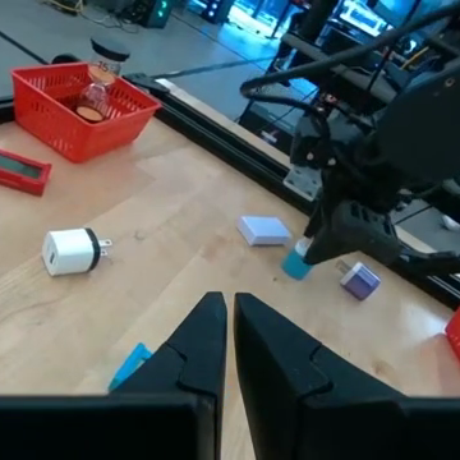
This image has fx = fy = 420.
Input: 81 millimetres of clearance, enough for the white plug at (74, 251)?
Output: Yep
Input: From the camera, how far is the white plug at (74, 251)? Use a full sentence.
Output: The white plug at (74, 251) sits 306 millimetres from the camera.
